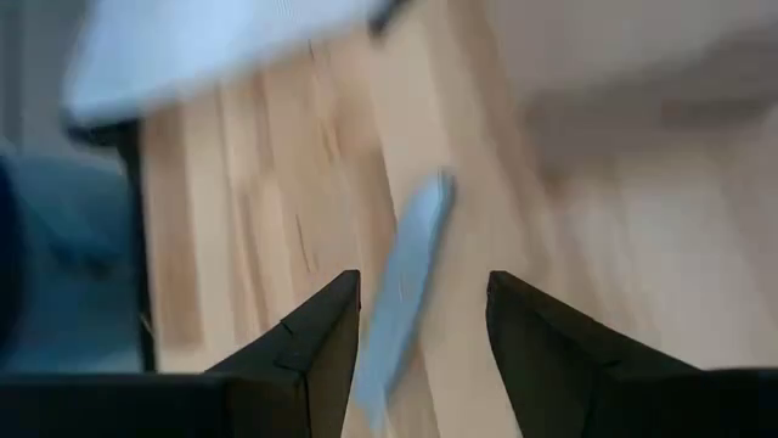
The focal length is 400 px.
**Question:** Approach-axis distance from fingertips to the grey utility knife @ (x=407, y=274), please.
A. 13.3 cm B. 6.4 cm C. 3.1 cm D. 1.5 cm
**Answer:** A.

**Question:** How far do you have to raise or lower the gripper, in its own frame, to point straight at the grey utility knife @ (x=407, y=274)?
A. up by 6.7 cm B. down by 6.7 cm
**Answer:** B.

